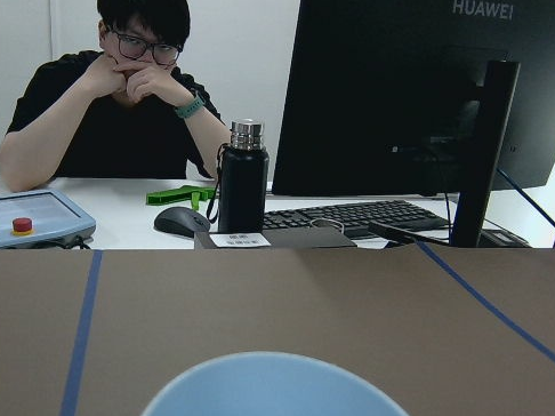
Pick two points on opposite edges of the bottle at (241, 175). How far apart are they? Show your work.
Physical size ≈ 7.0 cm
Opposite edges: (219, 175), (266, 176)
Apparent size = √((266 − 219)² + (176 − 175)²) = 47 px
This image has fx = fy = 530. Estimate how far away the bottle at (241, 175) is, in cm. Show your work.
Depth = focal length × physical size / apparent size = 530 × 7.0 / 47 = 78.9 cm
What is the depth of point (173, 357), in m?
0.420
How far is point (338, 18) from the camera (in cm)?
65.1
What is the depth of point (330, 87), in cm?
69.0
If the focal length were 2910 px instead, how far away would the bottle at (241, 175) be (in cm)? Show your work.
Depth = focal length × physical size / apparent size = 2910 × 7.0 / 47 = 433.4 cm
